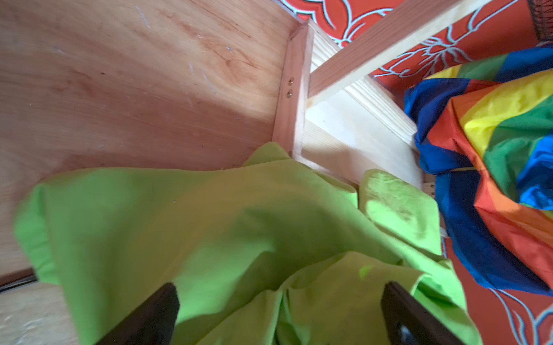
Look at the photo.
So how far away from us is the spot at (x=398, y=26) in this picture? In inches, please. 8.1
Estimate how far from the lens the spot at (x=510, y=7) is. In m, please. 0.407
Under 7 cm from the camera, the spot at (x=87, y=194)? nope
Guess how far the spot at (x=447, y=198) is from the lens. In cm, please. 53.3
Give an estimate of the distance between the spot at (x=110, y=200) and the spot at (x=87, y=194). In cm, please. 1.4
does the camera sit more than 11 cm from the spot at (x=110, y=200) yep
